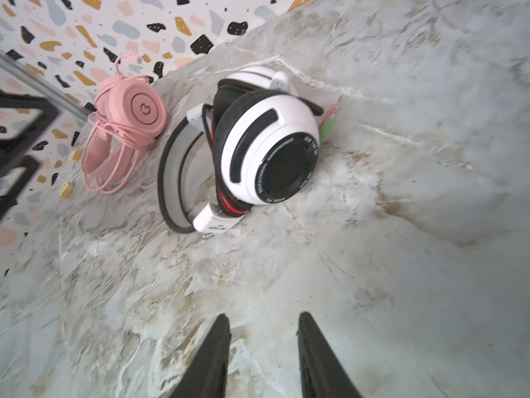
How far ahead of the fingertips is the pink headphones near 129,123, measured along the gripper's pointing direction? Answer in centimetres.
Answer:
34.1 centimetres.
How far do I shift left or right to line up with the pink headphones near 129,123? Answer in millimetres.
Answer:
Left by 227 millimetres.
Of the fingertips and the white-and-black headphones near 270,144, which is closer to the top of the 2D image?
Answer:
The white-and-black headphones near 270,144.
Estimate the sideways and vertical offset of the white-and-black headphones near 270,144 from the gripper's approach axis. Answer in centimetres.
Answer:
Right by 0.8 centimetres / up by 4.5 centimetres.
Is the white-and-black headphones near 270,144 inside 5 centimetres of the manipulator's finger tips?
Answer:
Nope.
